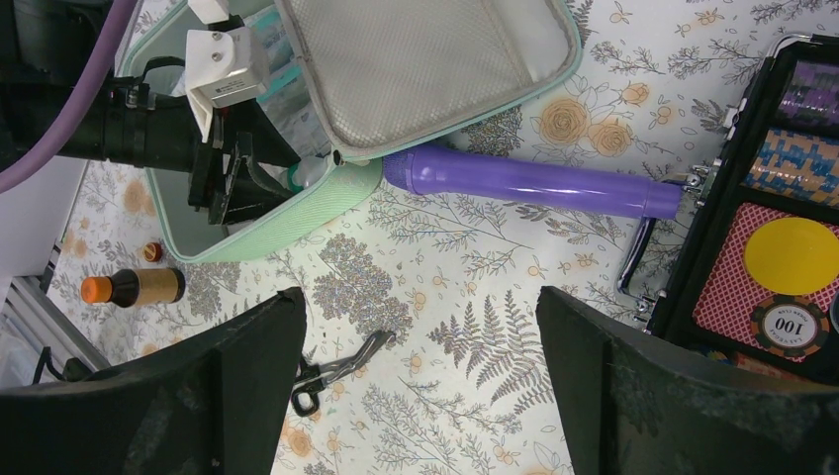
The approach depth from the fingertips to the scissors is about 98 mm.
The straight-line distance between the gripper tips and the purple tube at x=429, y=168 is 222 mm.
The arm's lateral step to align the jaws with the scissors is 109 mm left.
